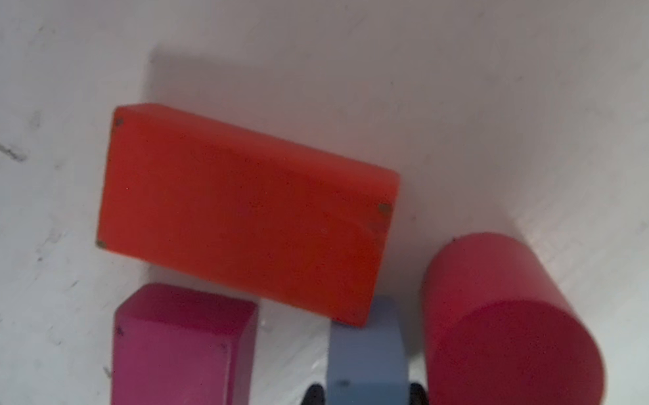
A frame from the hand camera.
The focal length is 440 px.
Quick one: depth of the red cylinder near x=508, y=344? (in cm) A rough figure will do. Around 7 cm.
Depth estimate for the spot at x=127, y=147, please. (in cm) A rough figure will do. About 9 cm.
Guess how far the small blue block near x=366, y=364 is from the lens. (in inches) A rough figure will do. Close to 3 in.
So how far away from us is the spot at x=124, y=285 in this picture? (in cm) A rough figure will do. Maybe 12 cm.
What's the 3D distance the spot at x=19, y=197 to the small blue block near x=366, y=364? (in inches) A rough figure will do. Around 4 in, point to point.
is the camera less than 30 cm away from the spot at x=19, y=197 Yes
